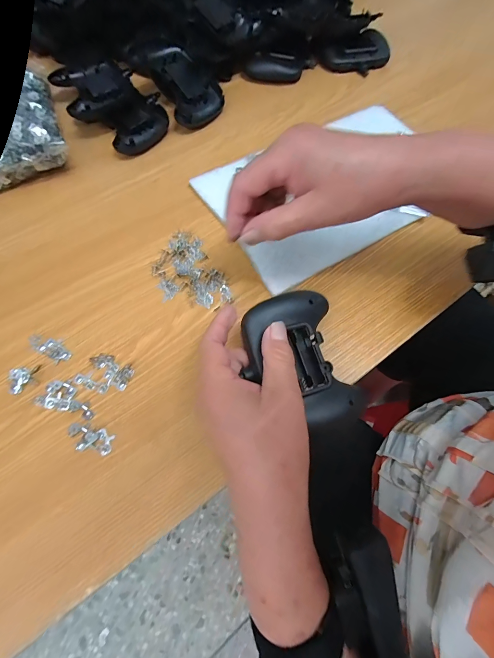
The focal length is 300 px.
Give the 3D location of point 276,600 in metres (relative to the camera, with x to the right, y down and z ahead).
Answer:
(0.017, 0.158, 0.177)

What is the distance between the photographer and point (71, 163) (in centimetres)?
39.4

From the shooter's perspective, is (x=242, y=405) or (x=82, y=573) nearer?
(x=242, y=405)

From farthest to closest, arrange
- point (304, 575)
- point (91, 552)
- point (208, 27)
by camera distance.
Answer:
point (208, 27) → point (91, 552) → point (304, 575)

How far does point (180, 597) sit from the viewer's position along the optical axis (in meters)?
0.855

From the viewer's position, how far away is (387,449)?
14.08 inches

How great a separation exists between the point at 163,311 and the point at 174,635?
1.006 meters

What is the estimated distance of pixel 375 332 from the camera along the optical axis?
1.012ft

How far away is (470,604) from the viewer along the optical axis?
0.180 metres

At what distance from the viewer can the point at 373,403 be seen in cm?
108.3

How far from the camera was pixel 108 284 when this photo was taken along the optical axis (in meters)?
0.325

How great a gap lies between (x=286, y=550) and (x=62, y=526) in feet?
0.593

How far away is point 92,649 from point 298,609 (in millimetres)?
1081

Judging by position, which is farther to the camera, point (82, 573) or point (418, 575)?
point (418, 575)

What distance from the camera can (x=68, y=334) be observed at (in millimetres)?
298

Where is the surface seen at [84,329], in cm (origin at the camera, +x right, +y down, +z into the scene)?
(-16.1, 0.0, 30.2)

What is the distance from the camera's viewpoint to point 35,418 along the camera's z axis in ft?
0.869

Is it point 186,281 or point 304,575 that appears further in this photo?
point 186,281

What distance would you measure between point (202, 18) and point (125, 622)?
1.364m

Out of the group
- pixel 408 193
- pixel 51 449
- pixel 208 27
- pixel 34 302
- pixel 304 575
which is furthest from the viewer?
pixel 208 27

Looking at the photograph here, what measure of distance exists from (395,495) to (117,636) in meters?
1.009

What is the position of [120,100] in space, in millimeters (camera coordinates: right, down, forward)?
(-170, -307, 407)

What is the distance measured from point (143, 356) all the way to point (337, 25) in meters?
0.591
